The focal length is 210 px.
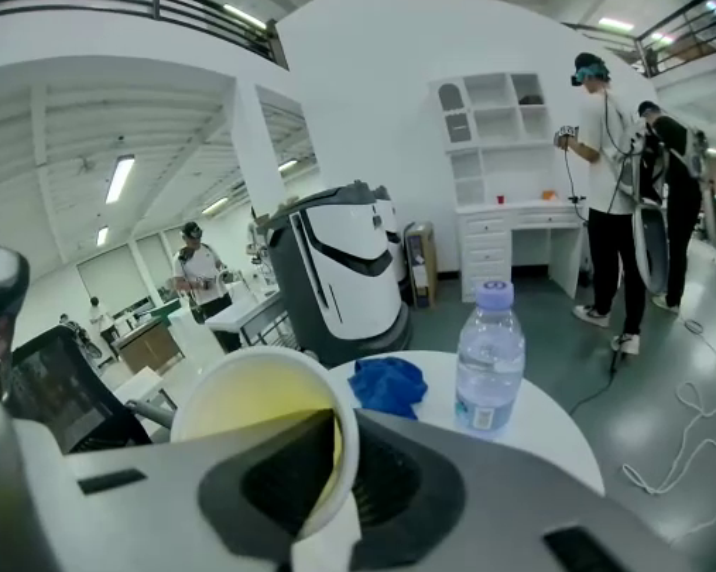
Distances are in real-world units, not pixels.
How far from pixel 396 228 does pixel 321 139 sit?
53.10 inches

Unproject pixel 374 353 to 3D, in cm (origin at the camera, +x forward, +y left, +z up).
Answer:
(117.7, -10.1, -38.7)

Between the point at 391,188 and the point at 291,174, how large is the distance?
369.1 centimetres

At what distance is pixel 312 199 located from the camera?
1.025 metres

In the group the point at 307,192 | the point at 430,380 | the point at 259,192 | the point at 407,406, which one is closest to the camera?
the point at 407,406

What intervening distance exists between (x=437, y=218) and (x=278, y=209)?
1.516 metres

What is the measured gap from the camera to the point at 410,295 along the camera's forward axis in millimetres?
1840

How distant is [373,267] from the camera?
3.671 feet

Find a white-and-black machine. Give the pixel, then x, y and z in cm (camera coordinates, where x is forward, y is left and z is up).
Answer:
[342,271], at (107.7, 7.8, 7.3)

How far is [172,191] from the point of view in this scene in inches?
121.85

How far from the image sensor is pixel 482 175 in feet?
5.253

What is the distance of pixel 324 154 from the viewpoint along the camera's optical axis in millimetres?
2155

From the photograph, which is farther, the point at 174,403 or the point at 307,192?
the point at 307,192

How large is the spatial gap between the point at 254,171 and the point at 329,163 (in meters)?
0.954

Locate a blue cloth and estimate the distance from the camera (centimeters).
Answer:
(384, 383), 28.2 centimeters

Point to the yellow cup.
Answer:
[252, 398]

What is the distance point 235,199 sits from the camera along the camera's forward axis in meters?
4.639

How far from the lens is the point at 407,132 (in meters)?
1.784

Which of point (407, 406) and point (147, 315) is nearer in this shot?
point (407, 406)

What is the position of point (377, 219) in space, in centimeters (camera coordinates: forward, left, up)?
(117.9, -11.3, 37.4)

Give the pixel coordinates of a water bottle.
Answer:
(490, 359)
